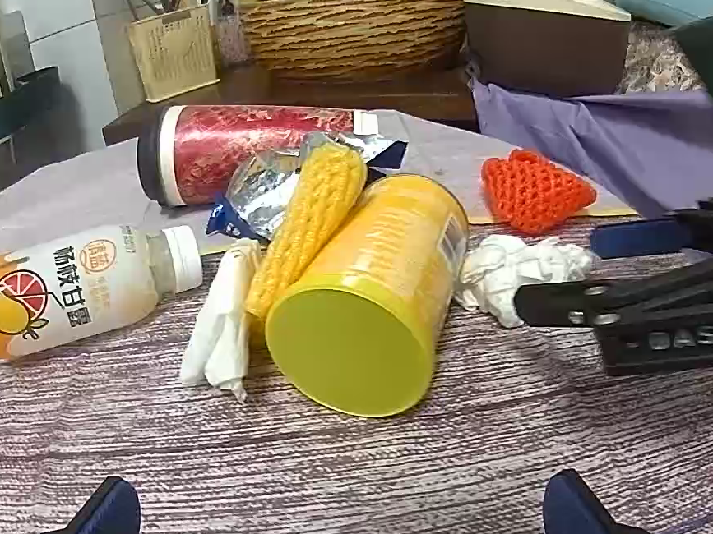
Which way should a wrist camera swing, left or right, to re-center its view from the yellow canister to the juice bottle at pixel (67, 296)?
Left.
If the arm adds an item to the right end of the row formed by the juice bottle at pixel (67, 296) and the yellow canister, which one does it go next to, the juice bottle at pixel (67, 296) or the yellow canister?
The yellow canister.
If the utensil holder at pixel (170, 51) were pushed to the right in the image, would it end up nearer the photo's centre?
Yes.
